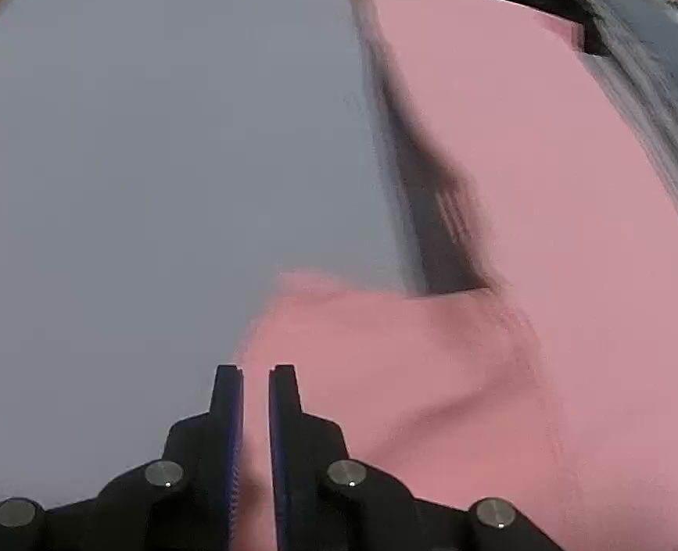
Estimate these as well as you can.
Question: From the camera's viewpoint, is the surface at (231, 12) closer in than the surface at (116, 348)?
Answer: nope

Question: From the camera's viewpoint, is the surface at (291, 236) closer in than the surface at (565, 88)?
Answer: yep

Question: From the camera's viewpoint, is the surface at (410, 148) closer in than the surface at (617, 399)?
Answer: nope

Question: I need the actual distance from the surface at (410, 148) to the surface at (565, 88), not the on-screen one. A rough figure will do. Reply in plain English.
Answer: Measured in 3D, the distance from the surface at (410, 148) to the surface at (565, 88) is 23 cm.

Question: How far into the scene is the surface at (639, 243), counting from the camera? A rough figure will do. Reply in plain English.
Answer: The distance between the lens and the surface at (639, 243) is 32 cm.

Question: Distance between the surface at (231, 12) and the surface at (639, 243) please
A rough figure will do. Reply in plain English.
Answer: The surface at (231, 12) and the surface at (639, 243) are 36 cm apart.

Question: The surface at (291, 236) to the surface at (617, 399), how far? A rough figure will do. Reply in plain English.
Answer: The surface at (291, 236) and the surface at (617, 399) are 20 cm apart.

